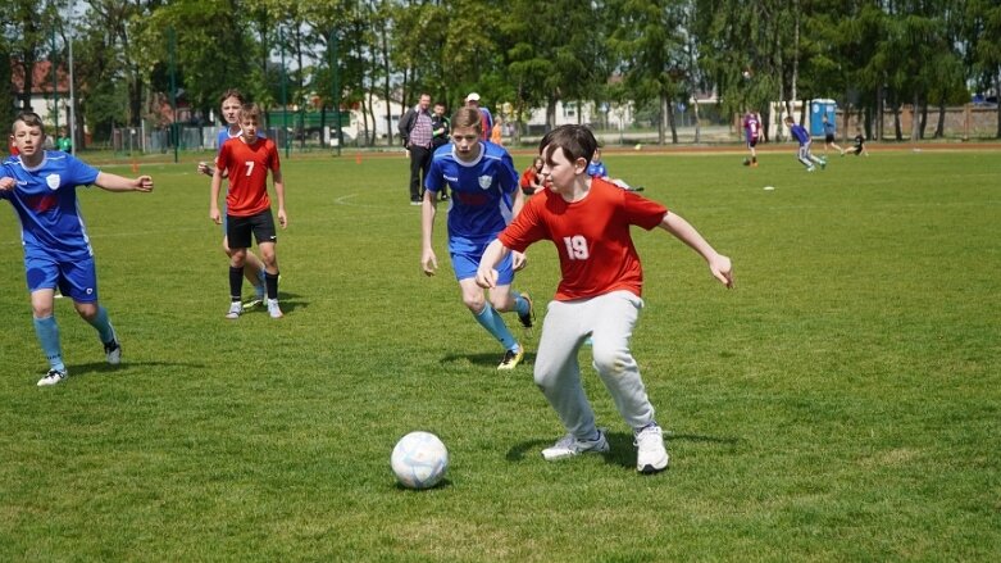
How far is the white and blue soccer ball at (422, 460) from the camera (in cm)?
600.8
